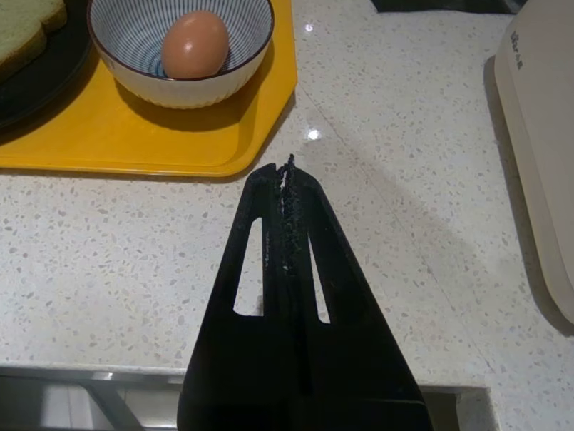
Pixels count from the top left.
Guess how far point x=496, y=203 is from the lens. Give it in centimetres. A rough figure will do. Number only. -> 33
Camera distance of point x=471, y=362, in centimetres? A rough figure will do. Number only. -> 27
i need the depth for the egg seen at x=195, y=44
Give it in centimetres. A rough figure will do. Number only. -> 28
Roughly how far is point x=300, y=61 from the egg seen at x=195, y=44 in the actual scene, in centimetres? A rough figure will do. Number only. -> 10
